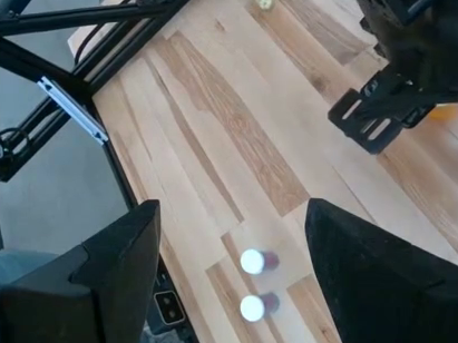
Relative to the jaws, the side-to-side position of the white cap at (253, 309) is 1.8 in to the right.
The approach depth from the fingertips to the white cap at (253, 309) is about 8.4 in.
In the wrist camera image, the vertical offset of the white cap at (253, 309) from the gripper's pointing line is 9.5 in down.
